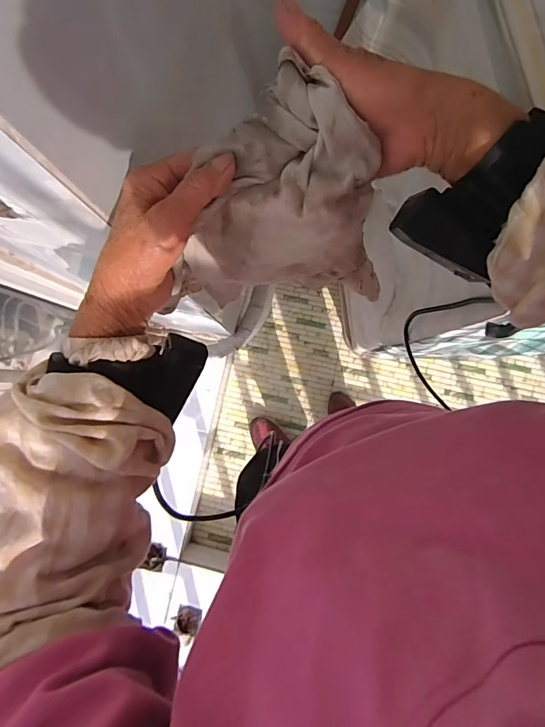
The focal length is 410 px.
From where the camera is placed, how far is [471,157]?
0.211 meters

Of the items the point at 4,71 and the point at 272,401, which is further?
the point at 272,401

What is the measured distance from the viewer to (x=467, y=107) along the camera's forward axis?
0.643 ft

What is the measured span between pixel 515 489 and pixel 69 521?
218 millimetres

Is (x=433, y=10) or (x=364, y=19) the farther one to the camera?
(x=364, y=19)

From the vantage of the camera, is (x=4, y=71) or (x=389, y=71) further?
(x=389, y=71)

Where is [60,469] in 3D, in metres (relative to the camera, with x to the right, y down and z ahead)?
(-0.115, 0.052, 0.237)

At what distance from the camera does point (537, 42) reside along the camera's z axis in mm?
242

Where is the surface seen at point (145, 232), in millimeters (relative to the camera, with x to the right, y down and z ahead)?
(-72, -77, 222)

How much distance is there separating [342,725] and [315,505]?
97 millimetres

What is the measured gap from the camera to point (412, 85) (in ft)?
0.630

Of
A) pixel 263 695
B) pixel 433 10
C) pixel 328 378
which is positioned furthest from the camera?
pixel 328 378

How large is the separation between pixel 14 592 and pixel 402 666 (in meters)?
0.189

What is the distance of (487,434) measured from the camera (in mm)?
219

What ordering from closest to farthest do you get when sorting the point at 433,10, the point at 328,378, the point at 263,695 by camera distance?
1. the point at 263,695
2. the point at 433,10
3. the point at 328,378

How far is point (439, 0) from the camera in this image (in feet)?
1.066

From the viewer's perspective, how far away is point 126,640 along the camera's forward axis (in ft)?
0.763

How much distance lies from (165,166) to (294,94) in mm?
89

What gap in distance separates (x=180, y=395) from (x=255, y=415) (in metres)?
0.968

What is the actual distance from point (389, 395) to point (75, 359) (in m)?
1.111

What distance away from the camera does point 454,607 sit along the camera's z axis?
151 mm

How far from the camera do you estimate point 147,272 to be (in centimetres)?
23.3

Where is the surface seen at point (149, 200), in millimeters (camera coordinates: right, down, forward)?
(-74, -101, 232)
